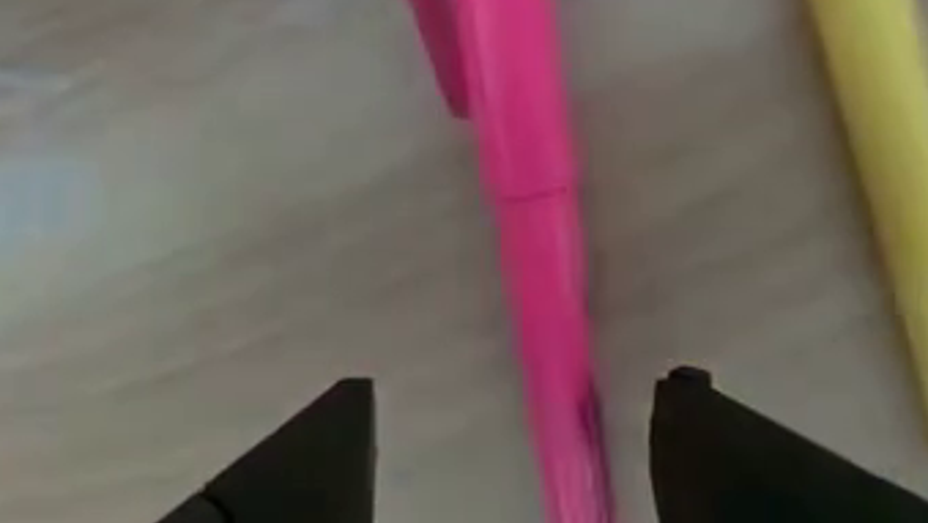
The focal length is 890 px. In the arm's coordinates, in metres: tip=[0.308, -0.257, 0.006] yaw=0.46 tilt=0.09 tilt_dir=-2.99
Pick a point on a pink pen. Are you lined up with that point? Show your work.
Pink pen: at (502, 157)
Spot straight below the gripper: (503, 344)
Offset right in the image ≈ 0.000 m
Offset up in the image ≈ 0.027 m
Image right, in the arm's axes = (cos(yaw), sin(yaw)) = (cos(0.46), sin(0.46)) = (0.896, 0.444)
Image up, in the arm's axes = (-sin(yaw), cos(yaw)) = (-0.444, 0.896)
Move = offset right * image right + offset up * image up = 0.000 * (0.896, 0.444) + 0.027 * (-0.444, 0.896) = (-0.012, 0.024) m
New position = tip + move = (0.308, -0.257) + (-0.012, 0.024) = (0.296, -0.233) m
Length of the move = sqrt((-0.012)^2 + 0.024^2) = 0.027 m
Lined up (within 0.02 m)? 0.027 >= 0.02, so no
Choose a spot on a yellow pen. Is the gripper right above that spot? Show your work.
Yellow pen: at (880, 105)
Spot straight below the gripper: (503, 344)
Offset right in the image ≈ 0.047 m
Offset up in the image ≈ 0.035 m
Image right, in the arm's axes = (cos(yaw), sin(yaw)) = (cos(0.46), sin(0.46)) = (0.896, 0.444)
Image up, in the arm's axes = (-sin(yaw), cos(yaw)) = (-0.444, 0.896)
Move = offset right * image right + offset up * image up = 0.047 * (0.896, 0.444) + 0.035 * (-0.444, 0.896) = (0.027, 0.052) m
New position = tip + move = (0.308, -0.257) + (0.027, 0.052) = (0.335, -0.205) m
Length of the move = sqrt(0.027^2 + 0.052^2) = 0.059 m
Lined up (within 0.02 m)? 0.059 >= 0.02, so no
